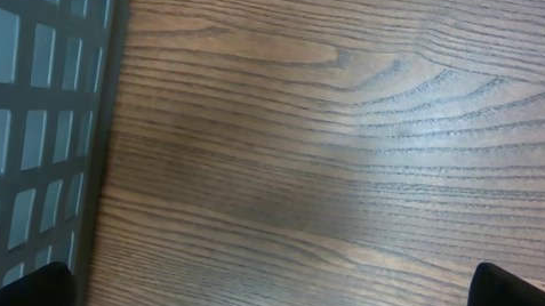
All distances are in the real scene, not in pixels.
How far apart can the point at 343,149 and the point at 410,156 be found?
0.141 feet

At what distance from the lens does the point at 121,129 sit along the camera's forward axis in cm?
25.8

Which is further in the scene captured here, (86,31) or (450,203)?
(450,203)

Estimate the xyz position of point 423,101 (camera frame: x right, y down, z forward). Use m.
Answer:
(0.095, -0.033, 0.235)

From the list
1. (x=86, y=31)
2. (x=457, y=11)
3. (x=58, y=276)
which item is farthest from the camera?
(x=457, y=11)

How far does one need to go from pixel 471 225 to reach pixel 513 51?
111 mm

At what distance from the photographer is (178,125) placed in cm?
25.3

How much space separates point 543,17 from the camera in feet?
0.73

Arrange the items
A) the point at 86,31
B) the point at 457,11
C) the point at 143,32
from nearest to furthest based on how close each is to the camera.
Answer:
the point at 86,31, the point at 457,11, the point at 143,32

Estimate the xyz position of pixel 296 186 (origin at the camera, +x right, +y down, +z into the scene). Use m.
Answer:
(0.016, 0.022, 0.248)

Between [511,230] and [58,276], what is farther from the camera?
[511,230]

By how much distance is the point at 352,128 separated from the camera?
0.790 feet

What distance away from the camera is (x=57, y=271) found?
0.09 m

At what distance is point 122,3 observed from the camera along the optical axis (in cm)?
24.6

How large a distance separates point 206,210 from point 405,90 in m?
0.15

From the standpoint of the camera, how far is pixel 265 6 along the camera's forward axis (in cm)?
24.1

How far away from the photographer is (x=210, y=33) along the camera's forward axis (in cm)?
24.6

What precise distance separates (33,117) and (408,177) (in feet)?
0.69

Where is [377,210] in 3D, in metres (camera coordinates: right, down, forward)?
(0.068, 0.038, 0.243)

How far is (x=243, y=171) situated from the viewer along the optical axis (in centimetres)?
25.1

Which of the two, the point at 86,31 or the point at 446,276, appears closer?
the point at 86,31

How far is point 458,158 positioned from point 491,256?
0.07 m

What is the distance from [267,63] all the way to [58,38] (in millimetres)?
122
